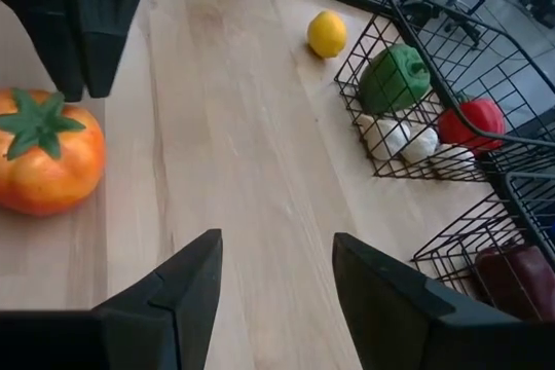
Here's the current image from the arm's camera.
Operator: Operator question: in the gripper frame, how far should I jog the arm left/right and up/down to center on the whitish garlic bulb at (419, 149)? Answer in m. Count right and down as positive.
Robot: +0.191, +0.041
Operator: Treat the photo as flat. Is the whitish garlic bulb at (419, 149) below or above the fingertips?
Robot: above
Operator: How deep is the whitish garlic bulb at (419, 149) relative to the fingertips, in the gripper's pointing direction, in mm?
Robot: 292
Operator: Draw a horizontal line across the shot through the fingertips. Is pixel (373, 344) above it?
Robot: no
